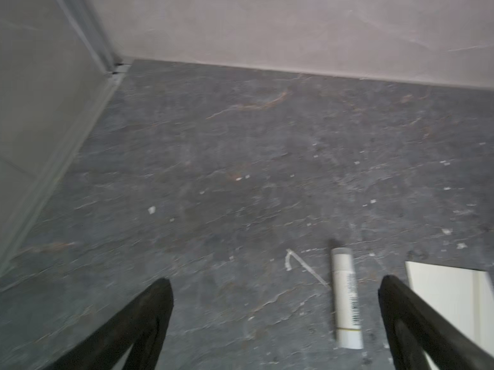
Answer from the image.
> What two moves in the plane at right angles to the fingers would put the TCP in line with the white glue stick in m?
Right: 0.084 m / down: 0.149 m.
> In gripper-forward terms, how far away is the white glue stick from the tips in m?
0.099 m.
